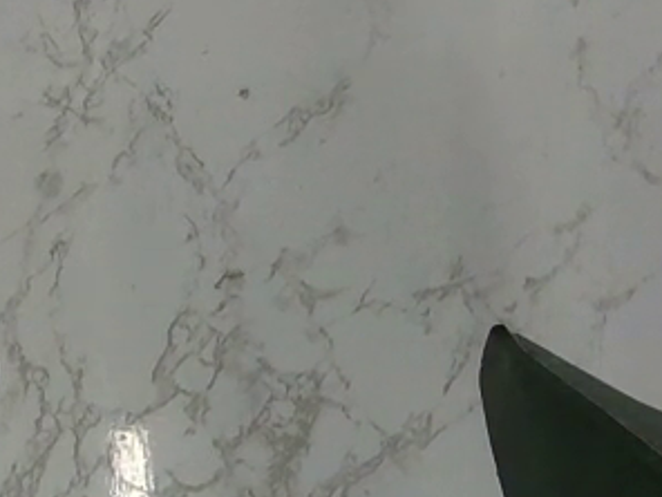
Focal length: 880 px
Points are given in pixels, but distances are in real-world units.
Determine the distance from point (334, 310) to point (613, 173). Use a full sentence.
The direct distance between point (334, 310) and point (613, 173) works out to 12.2 centimetres.
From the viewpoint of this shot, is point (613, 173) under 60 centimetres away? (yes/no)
Yes
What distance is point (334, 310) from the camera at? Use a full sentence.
Measured from the camera, point (334, 310) is 35.7 centimetres away.
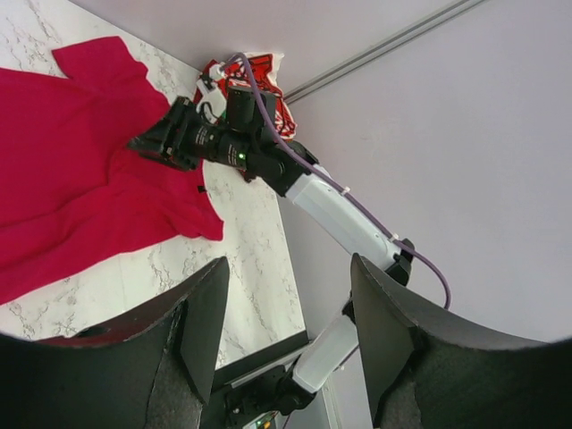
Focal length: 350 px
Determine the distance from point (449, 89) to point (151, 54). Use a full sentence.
The direct distance between point (449, 89) and point (151, 54) works out to 69.7 centimetres.
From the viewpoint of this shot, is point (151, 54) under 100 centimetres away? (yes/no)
Yes
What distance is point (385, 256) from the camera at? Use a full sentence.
Measured from the camera, point (385, 256) is 48.4 centimetres away.
